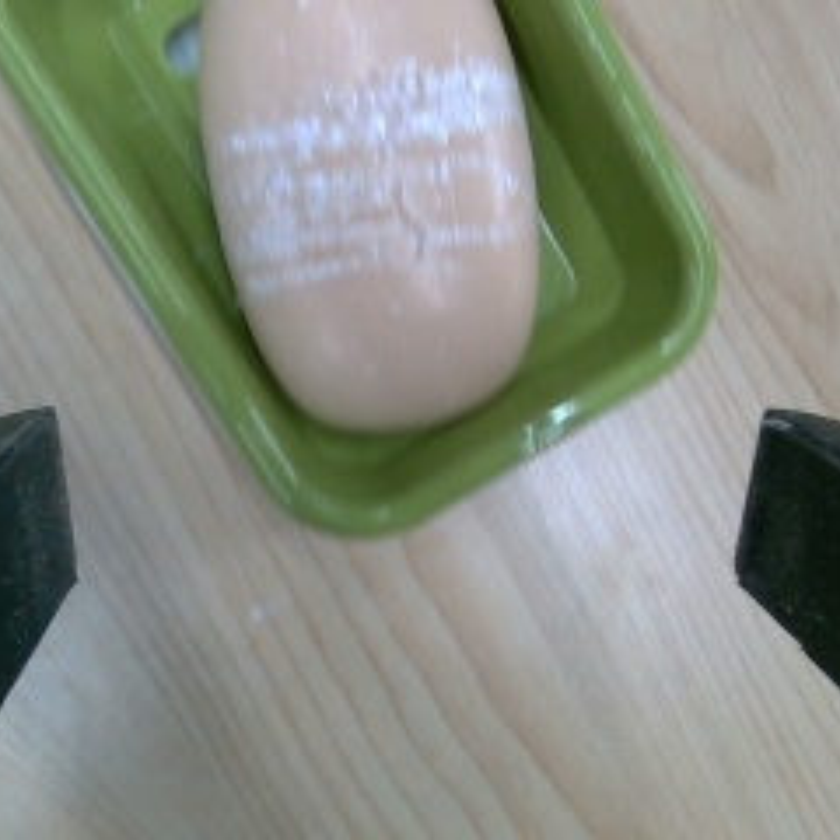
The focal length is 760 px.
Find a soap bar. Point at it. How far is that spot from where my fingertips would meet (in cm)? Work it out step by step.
Where the fingertips would meet: at (422, 463), depth ≈ 11.2 cm
Soap bar: at (362, 103), depth ≈ 12.2 cm
Ahead = object depth − fingertip depth = 12.2 − 11.2 = 1.0 cm
Right of the fingertips ≈ -0.9 cm
Down from the fingertips ≈ -5.7 cm
Total distance = √(ahead² + right² + down²) = √(1.0² + (-0.9)² + (-5.7)²) = 5.9 cm
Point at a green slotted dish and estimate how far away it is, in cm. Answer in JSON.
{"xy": [78, 50], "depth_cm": 13.5}
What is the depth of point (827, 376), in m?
0.173
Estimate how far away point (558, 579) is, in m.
0.177
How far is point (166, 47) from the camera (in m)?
0.140
